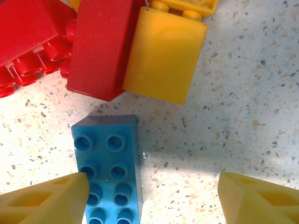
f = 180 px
> Can you confirm the blue lego near (107, 172) lies to the right of the end effector? Write 1 for yes and 0 for no.
0
